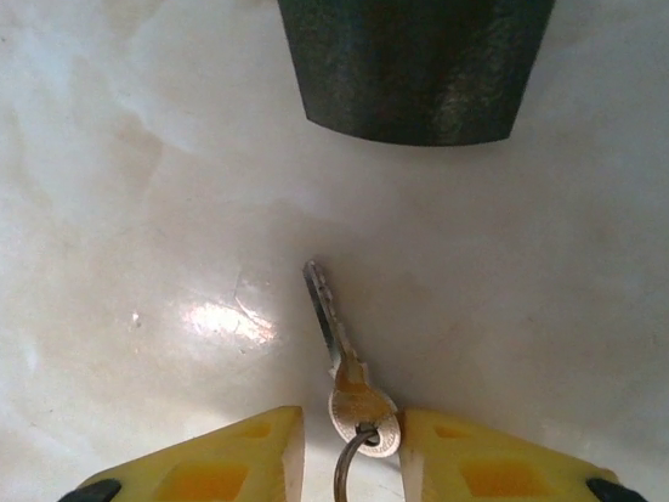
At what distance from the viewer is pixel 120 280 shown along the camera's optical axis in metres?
0.100

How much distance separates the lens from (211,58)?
0.084 meters

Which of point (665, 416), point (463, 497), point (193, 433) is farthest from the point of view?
point (193, 433)

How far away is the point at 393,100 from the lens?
0.061m

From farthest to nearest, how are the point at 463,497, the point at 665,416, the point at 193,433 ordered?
the point at 193,433, the point at 665,416, the point at 463,497

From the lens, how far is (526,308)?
3.24 inches

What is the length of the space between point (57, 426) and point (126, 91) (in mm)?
81

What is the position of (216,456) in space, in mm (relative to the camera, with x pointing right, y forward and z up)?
(-18, 72, -31)

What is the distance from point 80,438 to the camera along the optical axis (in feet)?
0.375

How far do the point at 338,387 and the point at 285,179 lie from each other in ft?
0.132

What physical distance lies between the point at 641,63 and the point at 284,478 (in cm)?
8.1

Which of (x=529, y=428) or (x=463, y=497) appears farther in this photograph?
(x=529, y=428)

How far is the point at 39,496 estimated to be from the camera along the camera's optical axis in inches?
4.84

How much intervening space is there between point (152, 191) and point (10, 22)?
4.0 cm

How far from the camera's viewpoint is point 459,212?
81 millimetres

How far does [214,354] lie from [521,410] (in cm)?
6.1

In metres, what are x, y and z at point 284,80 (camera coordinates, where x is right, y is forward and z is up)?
(-0.008, 0.082, 0.029)

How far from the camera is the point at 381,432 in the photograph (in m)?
0.090

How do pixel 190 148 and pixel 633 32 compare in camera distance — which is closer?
pixel 633 32

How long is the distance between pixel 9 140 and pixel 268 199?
2.20 inches

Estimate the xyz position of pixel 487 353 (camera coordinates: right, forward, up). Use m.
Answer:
(0.028, 0.086, -0.019)

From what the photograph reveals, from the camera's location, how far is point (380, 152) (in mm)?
81

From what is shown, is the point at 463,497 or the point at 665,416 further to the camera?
the point at 665,416
